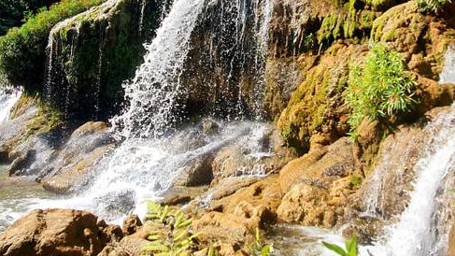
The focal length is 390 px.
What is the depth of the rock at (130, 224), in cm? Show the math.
Edge pixels: (122, 230), (141, 220)
True size ≈ 27.1 cm
Size in pixels = √((141 - 122)² + (230 - 220)²) = 21 px
Distance = focal length × true size / size in pixels = 390 × 27.1 / 21 = 503.3 cm
